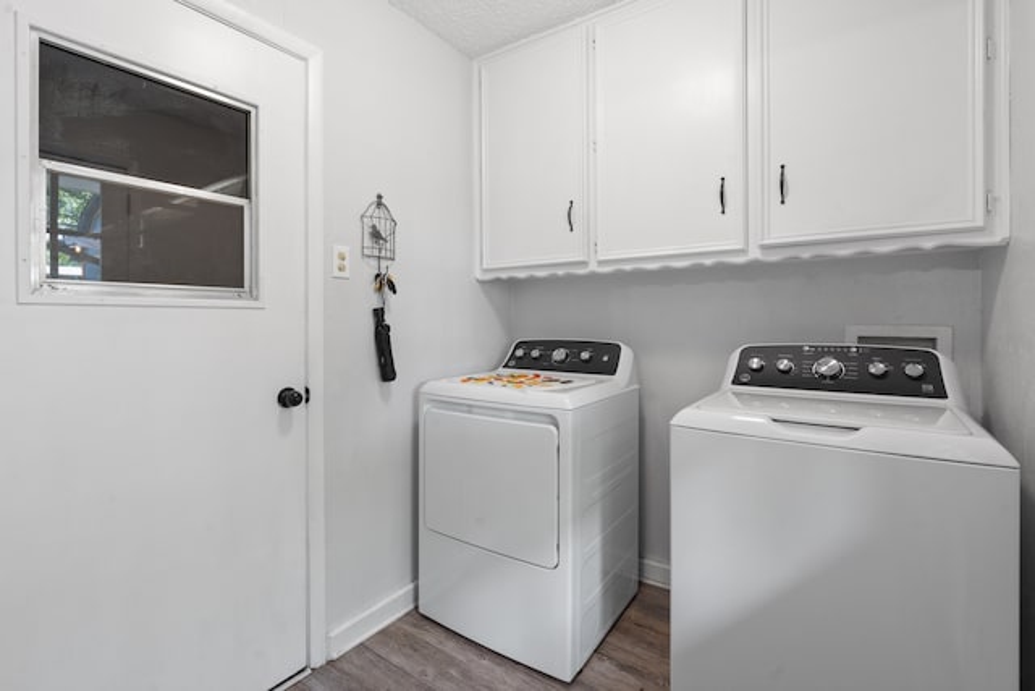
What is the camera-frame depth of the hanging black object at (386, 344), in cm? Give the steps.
Opposite edges: (378, 307), (388, 382)
True span parallel to the image plane ≈ 28.3 cm
Apparent span = √((388 − 378)² + (382 − 307)²) = 76 px
Focal length ≈ 480 px
Depth = focal length × true span / apparent span = 480 × 28.3 / 76 = 178.7 cm
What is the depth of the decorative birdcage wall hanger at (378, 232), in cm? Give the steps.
Opposite edges: (378, 193), (378, 262)
True span parallel to the image plane ≈ 25.8 cm
Apparent span = 262 − 193 = 69 px
Depth = focal length × true span / apparent span = 480 × 25.8 / 69 = 179.5 cm
